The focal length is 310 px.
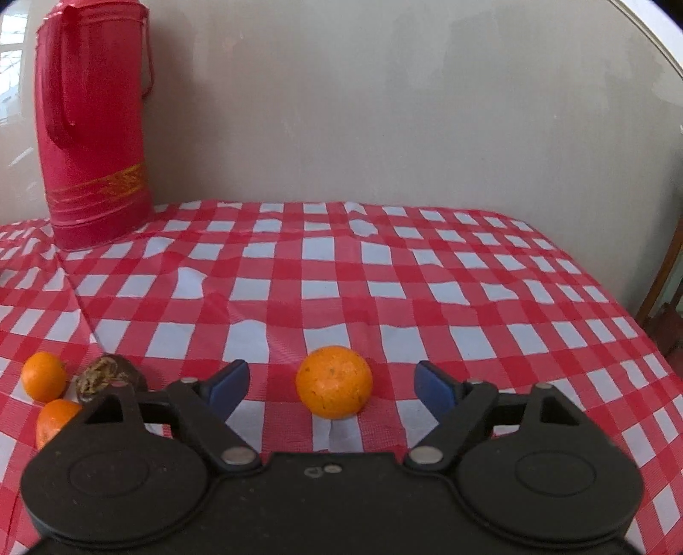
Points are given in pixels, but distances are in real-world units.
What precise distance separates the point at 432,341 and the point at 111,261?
1.009ft

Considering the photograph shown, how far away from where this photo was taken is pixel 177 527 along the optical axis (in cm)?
3.5

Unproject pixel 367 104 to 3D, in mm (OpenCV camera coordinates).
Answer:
(45, -245, 369)

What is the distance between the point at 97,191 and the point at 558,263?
1.851ft

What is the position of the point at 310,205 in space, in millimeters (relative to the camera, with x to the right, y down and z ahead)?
(-31, -110, 409)

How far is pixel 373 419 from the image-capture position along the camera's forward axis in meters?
0.159

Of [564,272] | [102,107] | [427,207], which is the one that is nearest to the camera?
[102,107]

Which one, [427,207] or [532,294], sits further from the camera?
[427,207]

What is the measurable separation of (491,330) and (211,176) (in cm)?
39.3

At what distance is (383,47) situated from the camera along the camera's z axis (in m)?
0.325

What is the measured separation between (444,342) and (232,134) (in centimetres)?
36.2

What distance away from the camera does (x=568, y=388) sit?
178 millimetres

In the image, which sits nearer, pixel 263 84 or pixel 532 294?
pixel 532 294

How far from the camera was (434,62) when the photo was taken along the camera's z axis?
0.337 meters

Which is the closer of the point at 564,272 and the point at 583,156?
the point at 564,272

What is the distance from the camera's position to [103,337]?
186mm

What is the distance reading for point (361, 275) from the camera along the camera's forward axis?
27.7 centimetres

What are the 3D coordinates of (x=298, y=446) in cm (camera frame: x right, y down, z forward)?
(-1.7, 7.7, 14.4)

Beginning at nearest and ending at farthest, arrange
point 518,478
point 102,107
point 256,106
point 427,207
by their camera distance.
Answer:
point 518,478 < point 102,107 < point 256,106 < point 427,207

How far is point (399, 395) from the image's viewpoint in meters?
0.176

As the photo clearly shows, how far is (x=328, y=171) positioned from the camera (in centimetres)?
41.8

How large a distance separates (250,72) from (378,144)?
0.199m

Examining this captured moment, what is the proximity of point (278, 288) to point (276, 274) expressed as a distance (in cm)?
2.1
